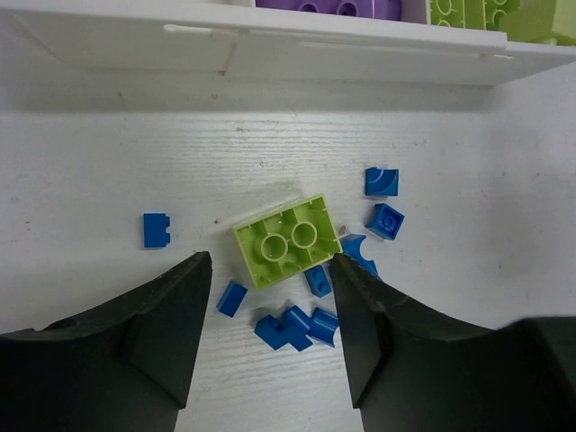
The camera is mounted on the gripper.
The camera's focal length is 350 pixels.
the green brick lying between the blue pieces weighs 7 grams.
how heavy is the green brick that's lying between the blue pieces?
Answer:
it weighs 7 grams.
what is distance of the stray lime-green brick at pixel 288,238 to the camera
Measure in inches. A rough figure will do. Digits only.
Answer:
7
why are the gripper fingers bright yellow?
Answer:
they're not yellow, they're black.
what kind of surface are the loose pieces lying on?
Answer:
they're lying on a plain, light-coloured flat surface.
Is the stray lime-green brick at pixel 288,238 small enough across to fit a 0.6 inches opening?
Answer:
no
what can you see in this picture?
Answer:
there's a green toy brick, several small blue pieces, a white bin with purple and green bricks in it, and two black gripper fingers.
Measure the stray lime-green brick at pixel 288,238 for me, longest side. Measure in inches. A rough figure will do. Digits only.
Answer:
2
